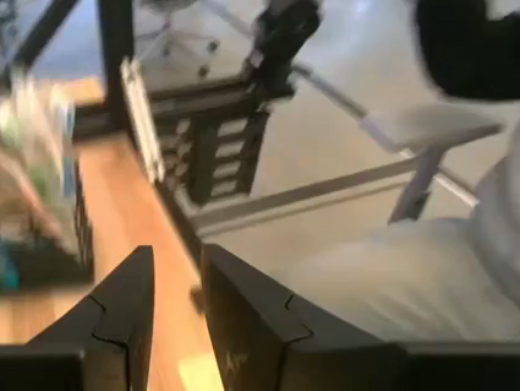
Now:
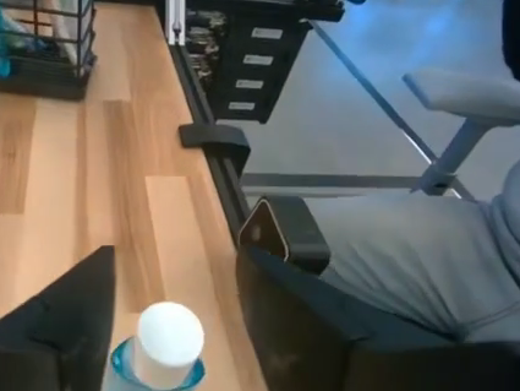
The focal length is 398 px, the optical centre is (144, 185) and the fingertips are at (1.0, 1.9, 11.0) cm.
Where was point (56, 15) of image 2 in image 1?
[53, 224]
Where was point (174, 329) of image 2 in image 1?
out of view
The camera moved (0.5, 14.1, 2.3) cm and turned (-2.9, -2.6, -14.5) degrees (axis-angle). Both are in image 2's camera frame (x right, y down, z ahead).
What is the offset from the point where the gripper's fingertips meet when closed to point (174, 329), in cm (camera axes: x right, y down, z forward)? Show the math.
Same point in image 1: out of view, so can't triangulate
Estimated depth ≈ 12.8 cm
Right of the camera = (x − centre x) × depth / focal length = (174 − 144) × 12.8 / 398 = 1.0 cm
Down from the camera = (y − centre y) × depth / focal length = (329 − 185) × 12.8 / 398 = 4.6 cm
From the fingertips = (right, down, depth) − fingertips = (1.0, 4.6, 12.8) − (1.0, 1.9, 11.0) = (0.0, 2.7, 1.8) cm
Between the fingers? no
